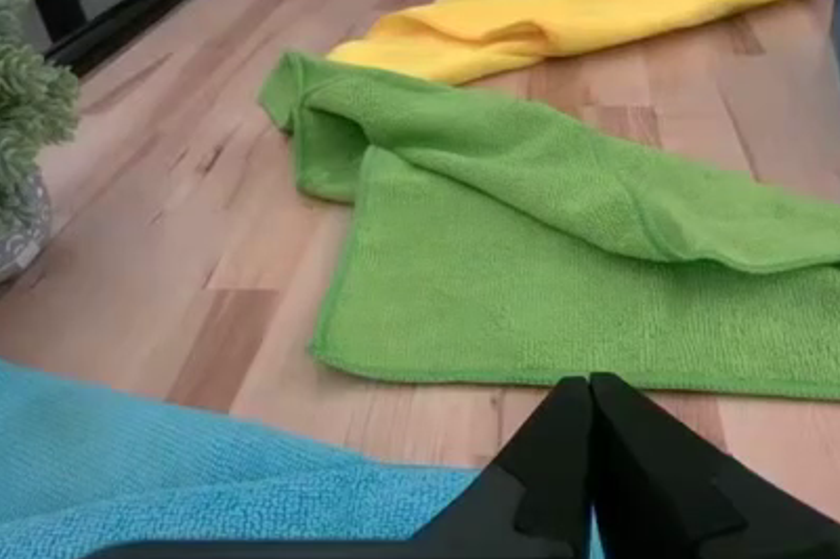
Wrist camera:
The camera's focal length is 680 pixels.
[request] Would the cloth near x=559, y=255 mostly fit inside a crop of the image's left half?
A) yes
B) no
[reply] B)
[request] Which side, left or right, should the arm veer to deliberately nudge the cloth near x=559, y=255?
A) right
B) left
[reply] A)
